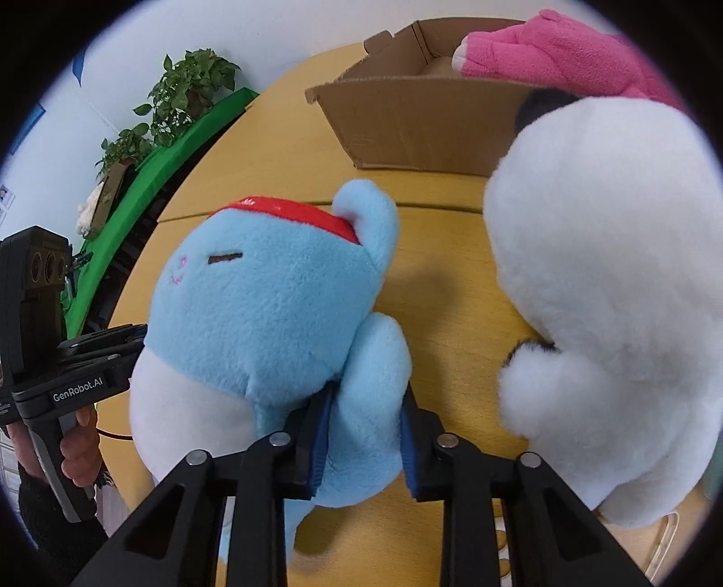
Input: How far does the spot at pixel column 431, row 527 lie from the point of view of this shot?
Output: 11.3cm
Input: depth from camera for the box at pixel column 420, row 118
Output: 16.6cm
Input: For the spot at pixel column 403, row 197 and the spot at pixel column 186, row 418, which is farther from the camera?
Output: the spot at pixel column 403, row 197
Input: What's the z-distance of the spot at pixel column 278, row 335 from the camera?
Output: 8.9cm
Input: Estimate the camera's range to the spot at pixel column 441, row 140.
Output: 18.0cm
Input: Is distance camera to the spot at pixel column 377, row 362 smaller than 6.2cm?
Output: no
